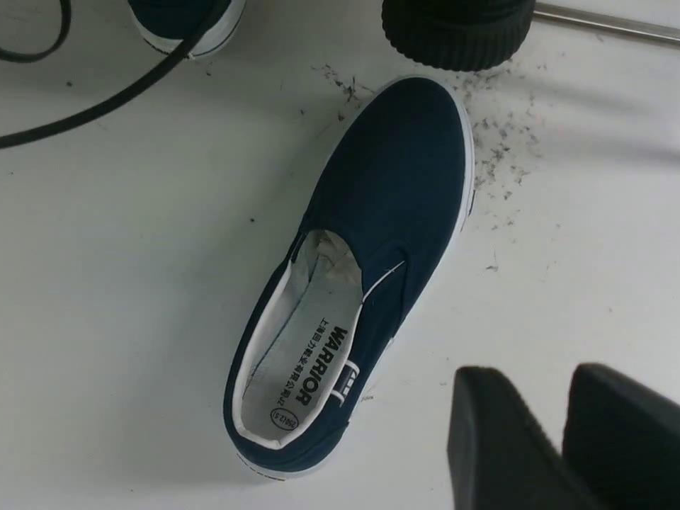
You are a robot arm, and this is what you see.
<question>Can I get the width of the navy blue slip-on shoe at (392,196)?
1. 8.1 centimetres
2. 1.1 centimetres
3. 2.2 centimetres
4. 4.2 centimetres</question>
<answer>1.</answer>
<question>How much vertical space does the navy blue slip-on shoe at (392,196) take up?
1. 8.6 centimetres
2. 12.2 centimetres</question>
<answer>1.</answer>
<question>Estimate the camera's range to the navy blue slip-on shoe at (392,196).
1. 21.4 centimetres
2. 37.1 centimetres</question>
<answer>2.</answer>
